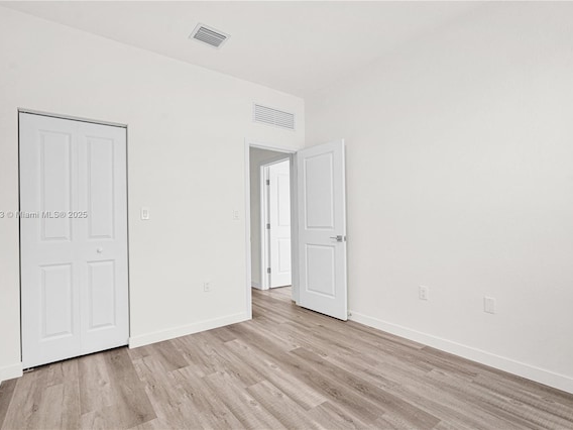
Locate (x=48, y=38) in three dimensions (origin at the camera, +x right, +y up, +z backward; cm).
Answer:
(-191, 141, -247)

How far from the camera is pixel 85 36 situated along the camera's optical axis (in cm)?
264

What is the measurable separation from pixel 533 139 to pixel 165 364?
3.19 m

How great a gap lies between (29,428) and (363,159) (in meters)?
3.34

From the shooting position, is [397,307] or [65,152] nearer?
[65,152]

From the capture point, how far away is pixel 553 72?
2.15 m

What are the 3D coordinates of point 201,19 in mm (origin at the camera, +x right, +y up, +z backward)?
(-699, 1597, -2543)

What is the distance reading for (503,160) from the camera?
7.78ft

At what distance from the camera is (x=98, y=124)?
2.71m

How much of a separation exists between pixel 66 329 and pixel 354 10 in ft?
11.4

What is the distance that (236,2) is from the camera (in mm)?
2351

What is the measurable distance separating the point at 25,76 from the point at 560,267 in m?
4.10

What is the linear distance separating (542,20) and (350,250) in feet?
8.04

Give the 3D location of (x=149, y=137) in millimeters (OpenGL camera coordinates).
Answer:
(-1294, 729, -2930)

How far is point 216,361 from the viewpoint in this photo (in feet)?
8.20

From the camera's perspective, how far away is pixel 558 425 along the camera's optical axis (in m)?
1.73

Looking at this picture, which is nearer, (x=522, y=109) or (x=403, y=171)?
(x=522, y=109)

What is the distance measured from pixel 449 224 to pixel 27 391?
3.38m

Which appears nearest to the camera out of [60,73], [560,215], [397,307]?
[560,215]

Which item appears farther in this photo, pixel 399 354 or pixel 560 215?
pixel 399 354

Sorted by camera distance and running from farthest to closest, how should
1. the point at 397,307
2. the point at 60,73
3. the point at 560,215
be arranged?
the point at 397,307, the point at 60,73, the point at 560,215

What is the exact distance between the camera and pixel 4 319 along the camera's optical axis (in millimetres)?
2258

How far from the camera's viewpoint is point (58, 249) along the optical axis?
8.22 ft
